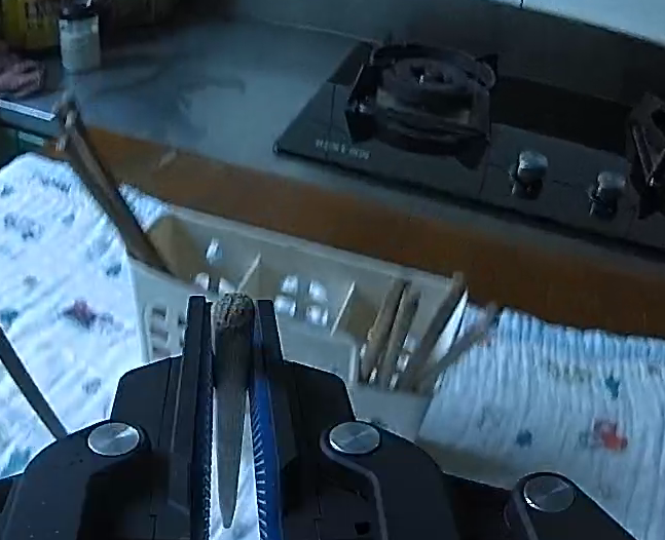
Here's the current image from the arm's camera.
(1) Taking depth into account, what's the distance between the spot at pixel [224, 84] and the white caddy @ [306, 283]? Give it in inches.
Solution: 23.8 in.
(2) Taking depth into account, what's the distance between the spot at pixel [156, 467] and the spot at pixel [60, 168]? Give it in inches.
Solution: 26.1 in.
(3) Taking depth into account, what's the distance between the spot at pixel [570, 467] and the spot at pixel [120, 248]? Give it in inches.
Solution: 17.3 in.
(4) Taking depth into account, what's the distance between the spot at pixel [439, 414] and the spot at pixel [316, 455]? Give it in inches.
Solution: 16.0 in.
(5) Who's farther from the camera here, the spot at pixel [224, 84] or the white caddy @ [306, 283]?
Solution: The spot at pixel [224, 84].
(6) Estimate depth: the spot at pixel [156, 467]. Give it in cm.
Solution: 7.8 cm.
